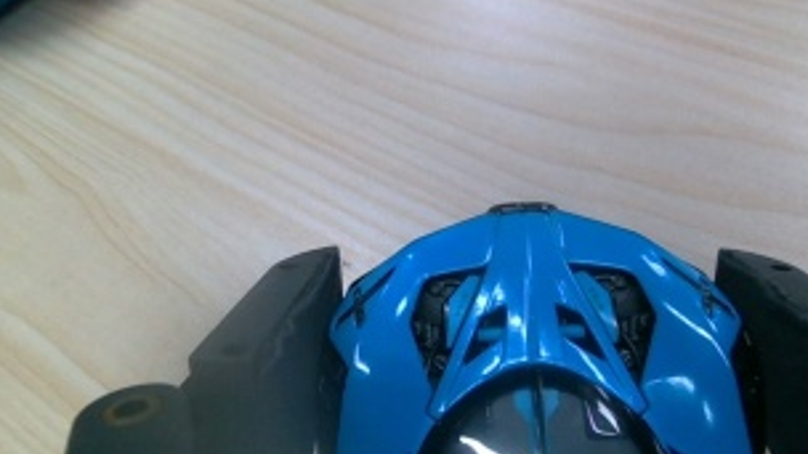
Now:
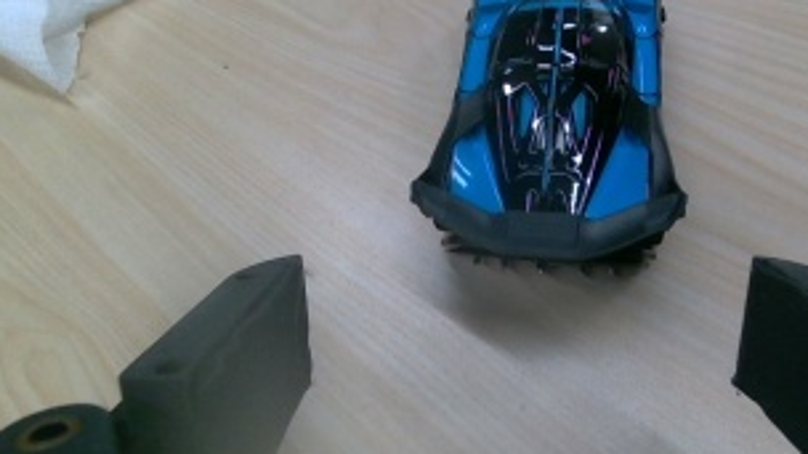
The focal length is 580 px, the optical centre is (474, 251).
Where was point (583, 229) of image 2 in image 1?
out of view
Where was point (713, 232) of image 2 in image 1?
out of view
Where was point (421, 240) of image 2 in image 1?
out of view
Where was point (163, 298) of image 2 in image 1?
out of view
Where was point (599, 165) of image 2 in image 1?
out of view
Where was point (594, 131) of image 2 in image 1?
out of view
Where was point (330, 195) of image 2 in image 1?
out of view
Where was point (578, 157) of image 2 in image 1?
out of view
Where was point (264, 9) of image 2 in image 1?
[8, 344]
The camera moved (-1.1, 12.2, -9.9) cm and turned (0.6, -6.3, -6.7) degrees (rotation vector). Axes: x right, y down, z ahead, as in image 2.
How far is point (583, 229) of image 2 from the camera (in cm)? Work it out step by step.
In image 1: out of view, so can't triangulate
Depth ~ 13.7 cm
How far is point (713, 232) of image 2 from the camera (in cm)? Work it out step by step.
In image 1: out of view, so can't triangulate
Depth ~ 16.9 cm
